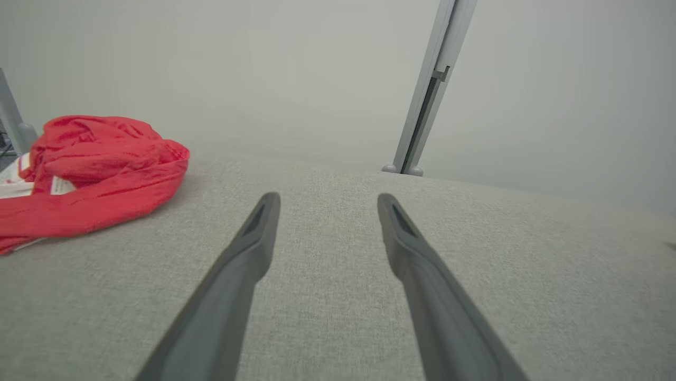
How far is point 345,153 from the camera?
26.89 inches

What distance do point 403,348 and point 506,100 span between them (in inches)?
26.00

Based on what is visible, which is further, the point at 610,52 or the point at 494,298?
the point at 610,52

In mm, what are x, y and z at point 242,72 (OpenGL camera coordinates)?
(-215, 250, -579)

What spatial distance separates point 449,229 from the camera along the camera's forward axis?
281 millimetres

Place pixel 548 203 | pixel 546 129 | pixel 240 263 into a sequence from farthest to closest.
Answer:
pixel 546 129 > pixel 548 203 > pixel 240 263

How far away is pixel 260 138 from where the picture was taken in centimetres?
66.1

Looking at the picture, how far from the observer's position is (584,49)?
553mm

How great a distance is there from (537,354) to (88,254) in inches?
13.59

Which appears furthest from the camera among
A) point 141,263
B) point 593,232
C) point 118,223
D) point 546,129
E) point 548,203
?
point 546,129

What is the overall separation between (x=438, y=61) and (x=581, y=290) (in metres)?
0.519

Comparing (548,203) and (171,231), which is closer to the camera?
(171,231)

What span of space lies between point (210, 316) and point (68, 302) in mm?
191

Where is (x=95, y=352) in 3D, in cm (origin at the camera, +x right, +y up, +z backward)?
(-14.2, -10.0, -14.2)

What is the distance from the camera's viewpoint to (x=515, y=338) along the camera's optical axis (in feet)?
0.597

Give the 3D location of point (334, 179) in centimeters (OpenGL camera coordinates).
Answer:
(-0.4, 0.5, -34.7)

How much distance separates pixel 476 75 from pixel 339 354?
64.5cm

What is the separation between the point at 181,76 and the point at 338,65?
1.180 ft

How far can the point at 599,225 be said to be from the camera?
1.148 feet

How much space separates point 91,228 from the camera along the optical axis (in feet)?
0.686

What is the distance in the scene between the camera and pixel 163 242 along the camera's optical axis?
0.215 meters

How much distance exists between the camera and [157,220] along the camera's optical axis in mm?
236

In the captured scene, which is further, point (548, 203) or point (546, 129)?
point (546, 129)
